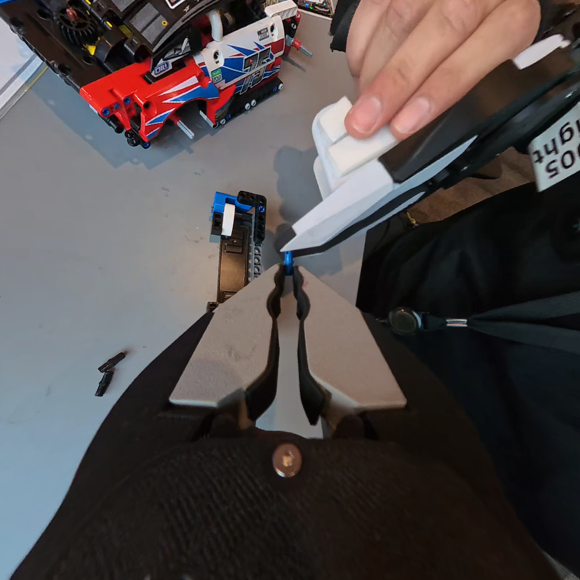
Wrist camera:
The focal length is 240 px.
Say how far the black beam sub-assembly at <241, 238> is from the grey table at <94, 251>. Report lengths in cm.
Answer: Approximately 10.8 cm.
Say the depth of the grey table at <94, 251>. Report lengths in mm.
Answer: Roughly 178 mm.
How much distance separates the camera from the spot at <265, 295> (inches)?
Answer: Looks like 4.1 in.
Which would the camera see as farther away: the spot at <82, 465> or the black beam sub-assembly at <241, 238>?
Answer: The black beam sub-assembly at <241, 238> lies farther out.
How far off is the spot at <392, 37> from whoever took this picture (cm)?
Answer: It's roughly 11.3 cm from the lens.
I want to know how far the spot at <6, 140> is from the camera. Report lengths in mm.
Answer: 169 mm or so.
